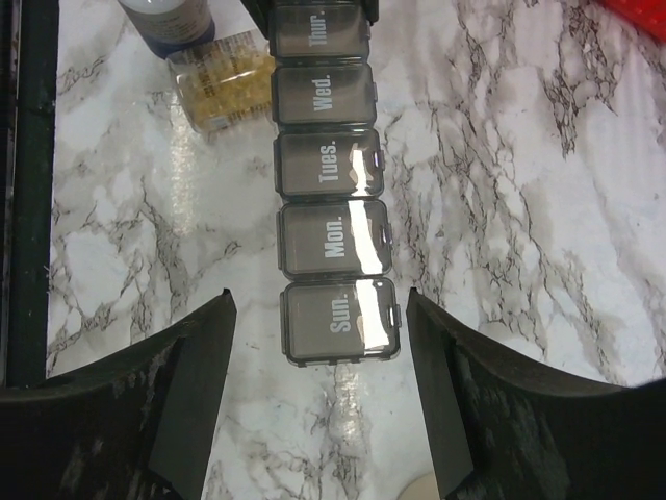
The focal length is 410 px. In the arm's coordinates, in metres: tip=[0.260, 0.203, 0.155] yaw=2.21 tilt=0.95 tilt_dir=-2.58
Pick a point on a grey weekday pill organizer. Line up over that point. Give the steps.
Grey weekday pill organizer: at (340, 322)
Where the gripper would land: (319, 306)
Error right in the picture ≈ 0.007 m
Error up in the picture ≈ -0.005 m
Picture right, in the arm's axes = (cos(yaw), sin(yaw)) = (cos(2.21), sin(2.21)) = (-0.597, 0.803)
Picture up, in the arm's axes = (-sin(yaw), cos(yaw)) = (-0.803, -0.597)
Move = error right · picture right + error up · picture up = 0.007 · (-0.597, 0.803) + (-0.005) · (-0.803, -0.597) = (0.000, 0.009) m
Target = tip + move = (0.260, 0.203) + (0.000, 0.009) = (0.260, 0.212) m
Length of the move = √(0.000² + 0.009²) = 0.009 m
Lined up already (within 0.02 m)? 0.009 < 0.02, so yes
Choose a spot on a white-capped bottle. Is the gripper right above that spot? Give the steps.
White-capped bottle: at (172, 26)
Where the gripper would land: (319, 306)
Error right in the picture ≈ -0.082 m
Error up in the picture ≈ 0.164 m
Picture right, in the arm's axes = (cos(yaw), sin(yaw)) = (cos(2.21), sin(2.21)) = (-0.597, 0.803)
Picture up, in the arm's axes = (-sin(yaw), cos(yaw)) = (-0.803, -0.597)
Move = error right · picture right + error up · picture up = -0.082 · (-0.597, 0.803) + 0.164 · (-0.803, -0.597) = (-0.083, -0.164) m
Target = tip + move = (0.260, 0.203) + (-0.083, -0.164) = (0.177, 0.039) m
Length of the move = √((-0.083)² + (-0.164)²) = 0.184 m
Lined up (within 0.02 m)? 0.184 ≥ 0.02, so no
